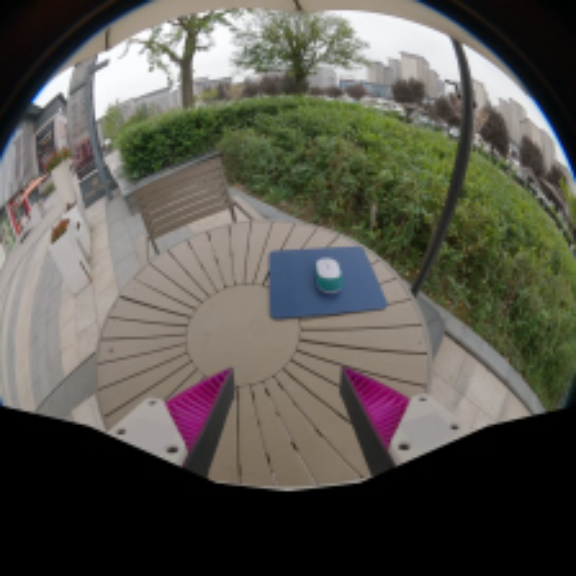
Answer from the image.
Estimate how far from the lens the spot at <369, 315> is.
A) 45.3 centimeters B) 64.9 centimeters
A
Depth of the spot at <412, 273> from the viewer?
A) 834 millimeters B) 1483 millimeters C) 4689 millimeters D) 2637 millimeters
B
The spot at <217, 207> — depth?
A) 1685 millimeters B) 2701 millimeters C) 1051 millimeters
C
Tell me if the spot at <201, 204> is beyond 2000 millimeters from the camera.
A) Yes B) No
B
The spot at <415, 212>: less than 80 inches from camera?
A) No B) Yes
B
